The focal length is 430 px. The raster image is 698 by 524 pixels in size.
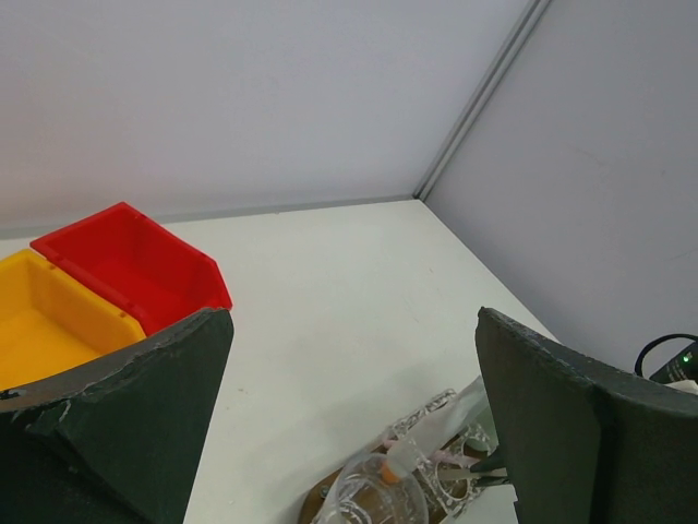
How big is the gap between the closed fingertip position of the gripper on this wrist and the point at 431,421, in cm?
27.4

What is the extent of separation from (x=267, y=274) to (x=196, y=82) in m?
0.276

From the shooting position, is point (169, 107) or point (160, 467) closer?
point (160, 467)

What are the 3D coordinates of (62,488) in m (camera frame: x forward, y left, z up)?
(0.068, 0.046, -0.036)

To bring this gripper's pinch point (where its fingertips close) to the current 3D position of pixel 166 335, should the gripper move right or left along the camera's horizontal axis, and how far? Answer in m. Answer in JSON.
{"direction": "left", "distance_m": 0.048}

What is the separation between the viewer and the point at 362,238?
808 millimetres

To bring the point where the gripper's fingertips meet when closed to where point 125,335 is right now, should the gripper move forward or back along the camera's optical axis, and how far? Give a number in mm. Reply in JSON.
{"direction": "forward", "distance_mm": 270}

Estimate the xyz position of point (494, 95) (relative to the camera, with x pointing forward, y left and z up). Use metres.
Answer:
(0.893, -0.305, 0.359)

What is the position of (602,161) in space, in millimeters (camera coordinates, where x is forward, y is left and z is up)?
(766, -458, 190)

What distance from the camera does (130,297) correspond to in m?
0.516

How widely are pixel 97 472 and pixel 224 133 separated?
0.607 metres

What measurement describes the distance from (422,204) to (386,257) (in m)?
0.263

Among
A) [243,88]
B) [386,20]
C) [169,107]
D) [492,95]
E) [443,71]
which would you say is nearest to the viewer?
[169,107]

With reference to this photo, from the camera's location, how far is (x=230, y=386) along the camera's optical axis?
49.2 centimetres

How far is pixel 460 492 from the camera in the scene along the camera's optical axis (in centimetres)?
39.1

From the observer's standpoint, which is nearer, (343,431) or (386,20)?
(343,431)

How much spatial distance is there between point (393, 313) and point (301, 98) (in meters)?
0.365

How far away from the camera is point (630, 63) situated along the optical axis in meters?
0.711

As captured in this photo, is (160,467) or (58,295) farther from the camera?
(58,295)

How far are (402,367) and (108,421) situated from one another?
0.566 m

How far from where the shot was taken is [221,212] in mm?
723

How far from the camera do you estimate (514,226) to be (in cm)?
90.8

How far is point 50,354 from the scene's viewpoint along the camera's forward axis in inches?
17.09

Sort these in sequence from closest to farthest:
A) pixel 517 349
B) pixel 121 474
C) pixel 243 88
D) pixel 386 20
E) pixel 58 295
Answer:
1. pixel 121 474
2. pixel 517 349
3. pixel 58 295
4. pixel 243 88
5. pixel 386 20

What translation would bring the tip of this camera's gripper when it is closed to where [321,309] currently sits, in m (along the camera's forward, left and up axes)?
(0.485, 0.042, -0.046)

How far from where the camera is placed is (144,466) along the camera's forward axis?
3.61 inches

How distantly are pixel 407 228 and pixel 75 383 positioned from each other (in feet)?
2.765
